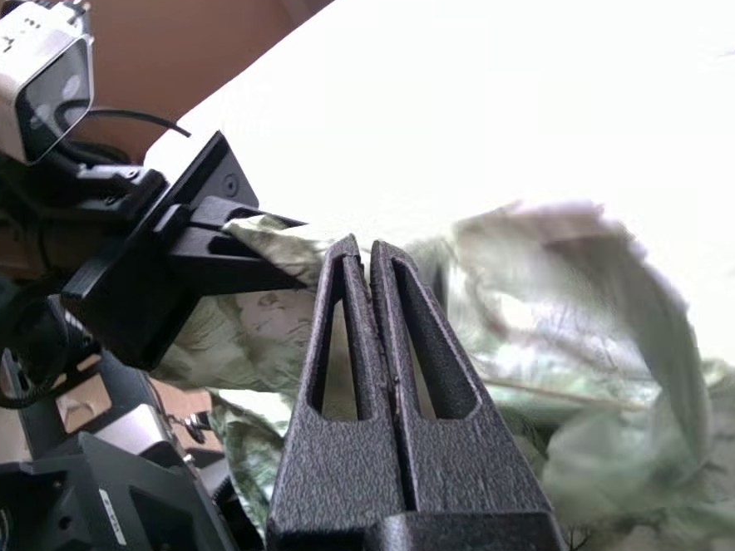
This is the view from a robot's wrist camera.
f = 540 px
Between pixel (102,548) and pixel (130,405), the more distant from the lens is pixel (130,405).
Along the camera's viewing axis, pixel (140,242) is 229 mm out.
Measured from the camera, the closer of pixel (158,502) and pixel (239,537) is pixel (158,502).
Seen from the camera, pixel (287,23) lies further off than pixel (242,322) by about 1338 mm.
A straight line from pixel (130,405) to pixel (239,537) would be 205 mm long.
